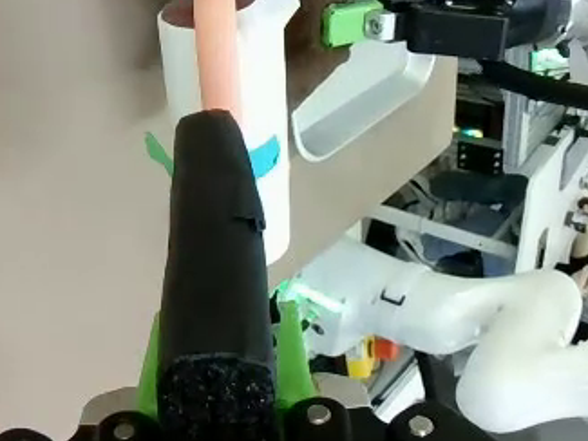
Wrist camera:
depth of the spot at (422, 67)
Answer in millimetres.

805 mm

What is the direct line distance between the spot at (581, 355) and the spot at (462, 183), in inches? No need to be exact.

70 in

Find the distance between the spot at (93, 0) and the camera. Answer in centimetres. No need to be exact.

40 cm

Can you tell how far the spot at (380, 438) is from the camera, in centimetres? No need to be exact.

11 cm

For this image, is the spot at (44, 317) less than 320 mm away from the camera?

nope

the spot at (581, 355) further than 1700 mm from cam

nope

